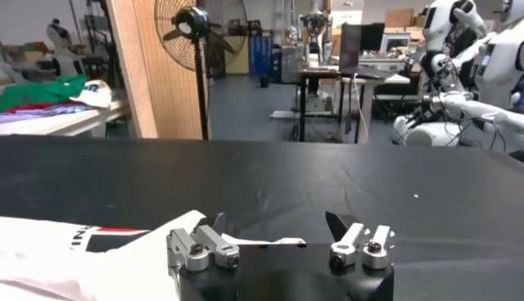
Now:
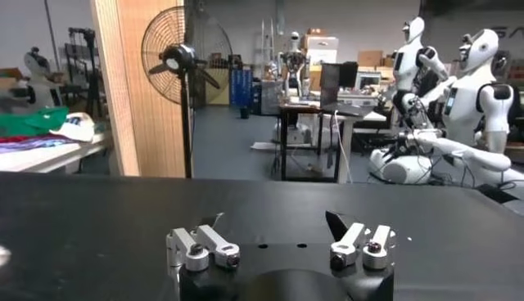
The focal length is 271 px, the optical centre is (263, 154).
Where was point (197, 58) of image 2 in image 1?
[210, 21]
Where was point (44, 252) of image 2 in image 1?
[62, 202]
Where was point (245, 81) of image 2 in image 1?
[265, 48]
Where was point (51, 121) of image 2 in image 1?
[71, 88]
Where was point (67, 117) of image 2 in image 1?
[85, 84]
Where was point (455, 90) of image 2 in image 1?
[492, 46]
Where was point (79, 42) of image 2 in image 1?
[97, 12]
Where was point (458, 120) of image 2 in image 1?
[492, 81]
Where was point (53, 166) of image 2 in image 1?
[76, 131]
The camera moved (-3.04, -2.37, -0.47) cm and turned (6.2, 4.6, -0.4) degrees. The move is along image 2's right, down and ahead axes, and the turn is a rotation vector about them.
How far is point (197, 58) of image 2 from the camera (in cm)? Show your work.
In image 1: (210, 21)
Lens distortion: small
Without the rotation = (210, 21) rotated by (-6.2, -4.6, 0.4) degrees = (191, 53)
Shift in x = 191 - 197 = -6 px, too small to triangulate
Depth ≈ 138.9 cm
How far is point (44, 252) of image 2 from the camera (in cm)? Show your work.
In image 1: (62, 202)
Lens distortion: small
Without the rotation = (62, 202) rotated by (-6.2, -4.6, 0.4) degrees = (19, 236)
Shift in x = 19 - 44 = -25 px
Pixels from centre = 19 - 263 = -244 px
Depth = (focal length × move right - pixels from centre × move ahead) / shift = (271 × (-3.04) - (-244) × (-0.47)) / (-25) = (-823.84 - 114.68) / (-25) = -938.52 / (-25) = 37.5 cm
